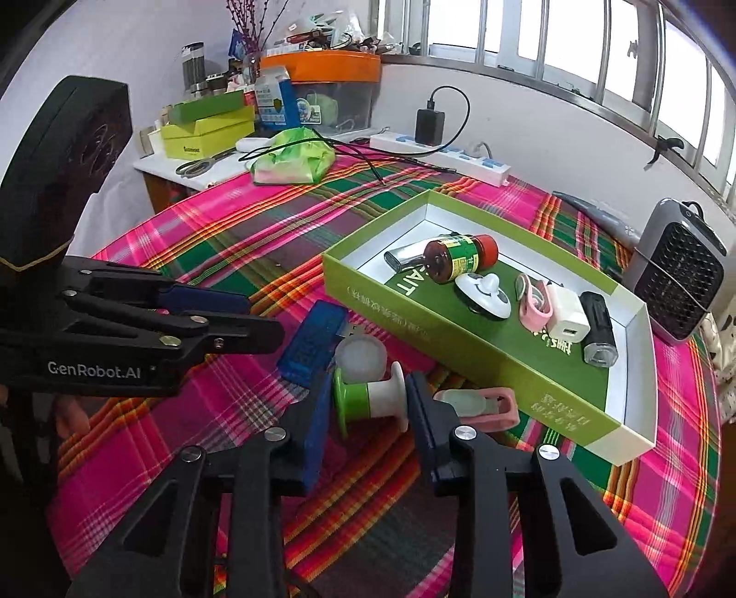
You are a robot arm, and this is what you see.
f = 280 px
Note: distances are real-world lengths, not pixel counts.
**Question:** Let me check the distance from the spot at (423, 228) to the spot at (268, 330). No need to be exact. Answer in a sentence.
**Answer:** The straight-line distance between the spot at (423, 228) and the spot at (268, 330) is 7 in.

**Question:** How far is the spot at (381, 261) from me, looking through this camera? No need to be exact. Answer in a sentence.
**Answer:** In this image, the depth of the spot at (381, 261) is roughly 9 in.

**Question:** Taking the spot at (268, 330) as the reference, how far behind it is the spot at (458, 201) in depth? No need to be exact. Answer in a sentence.
**Answer:** The camera's distance to the spot at (458, 201) is greater than its distance to the spot at (268, 330) by 4 in.

**Question:** How far back is the spot at (598, 225) relative to the spot at (423, 228), as seen by the camera? No need to be exact. Answer in a sentence.
**Answer:** Subtracting the depth of the spot at (423, 228) from that of the spot at (598, 225) gives 3 in.

**Question:** Give the 3D distance separating the spot at (381, 261) and the spot at (458, 201). No need to be exact. Answer in a sentence.
**Answer:** The spot at (458, 201) lies at a distance from the spot at (381, 261) of about 4 in.

**Question:** Can you estimate how far the spot at (478, 170) is from the spot at (312, 250)? No need to be exact. Answer in a sentence.
**Answer:** The Euclidean distance from the spot at (312, 250) to the spot at (478, 170) measures 12 in.

**Question:** what depth is the spot at (312, 250) at
No need to be exact. Answer in a sentence.
**Answer:** The photo places the spot at (312, 250) at a depth of 9 in.

